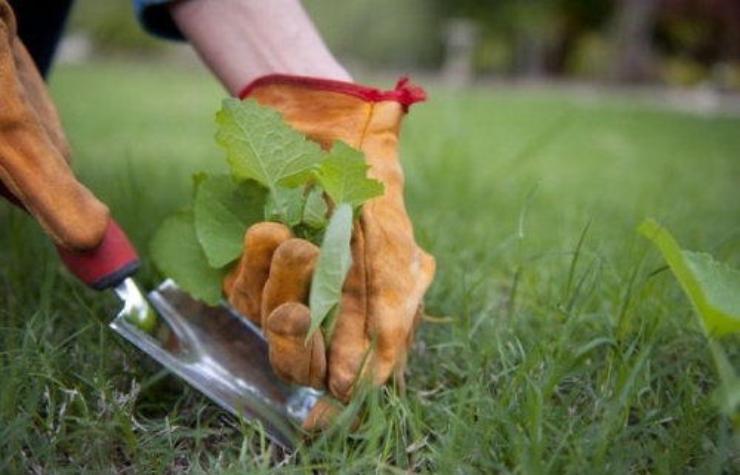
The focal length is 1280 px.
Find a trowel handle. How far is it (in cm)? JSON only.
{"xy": [104, 259], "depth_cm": 76.4}
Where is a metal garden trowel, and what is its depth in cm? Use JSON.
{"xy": [197, 342], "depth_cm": 80.7}
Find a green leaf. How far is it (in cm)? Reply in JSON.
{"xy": [330, 268], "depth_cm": 69.5}
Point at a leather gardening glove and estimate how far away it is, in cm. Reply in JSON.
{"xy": [372, 244], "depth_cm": 75.2}
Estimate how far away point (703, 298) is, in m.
0.68
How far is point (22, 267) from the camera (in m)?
0.90
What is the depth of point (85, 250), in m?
0.75
